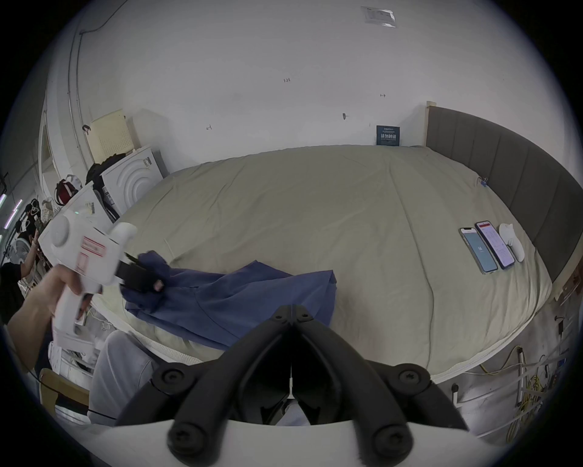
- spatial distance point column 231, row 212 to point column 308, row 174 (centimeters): 32.1
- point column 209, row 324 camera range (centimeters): 22.6
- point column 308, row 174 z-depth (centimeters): 63.2
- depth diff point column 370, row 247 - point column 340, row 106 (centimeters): -55.9
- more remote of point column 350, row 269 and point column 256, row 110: point column 256, row 110
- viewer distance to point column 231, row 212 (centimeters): 50.6
